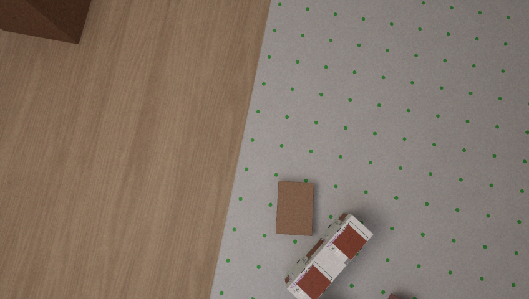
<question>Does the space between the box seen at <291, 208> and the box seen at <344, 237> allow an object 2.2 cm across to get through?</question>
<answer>No</answer>
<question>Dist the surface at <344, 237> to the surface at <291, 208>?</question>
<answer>Approximately 10.7 cm</answer>
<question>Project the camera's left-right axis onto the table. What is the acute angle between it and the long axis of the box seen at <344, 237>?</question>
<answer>Approximately 47°</answer>
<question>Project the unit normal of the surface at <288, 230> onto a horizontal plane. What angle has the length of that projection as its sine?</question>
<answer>Approximately 0°</answer>
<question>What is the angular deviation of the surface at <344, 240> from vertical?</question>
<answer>Approximately 90°</answer>
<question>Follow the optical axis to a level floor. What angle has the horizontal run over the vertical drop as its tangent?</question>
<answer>Approximately 8°</answer>
